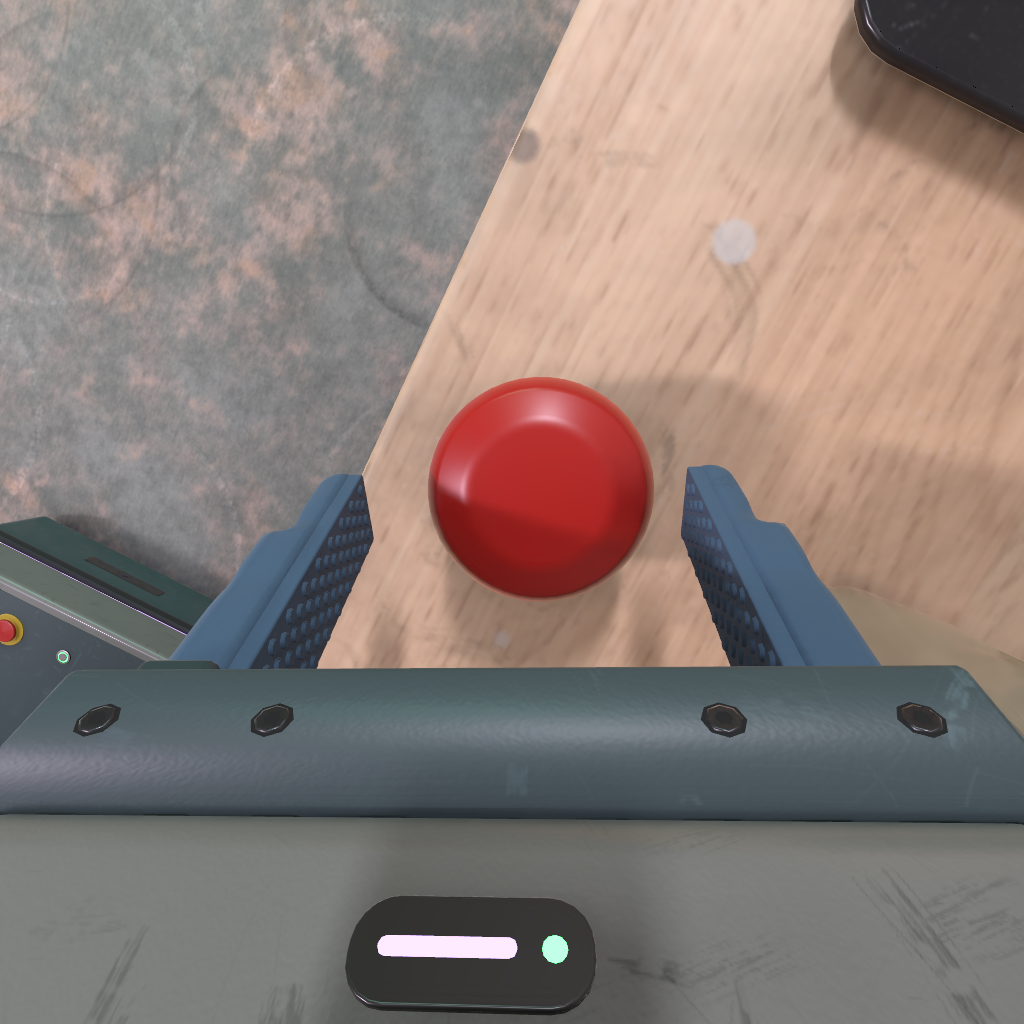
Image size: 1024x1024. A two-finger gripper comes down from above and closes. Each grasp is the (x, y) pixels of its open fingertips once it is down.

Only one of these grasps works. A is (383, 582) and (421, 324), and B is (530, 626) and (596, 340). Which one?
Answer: B

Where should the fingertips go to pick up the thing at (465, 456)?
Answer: [[408, 465], [679, 498]]

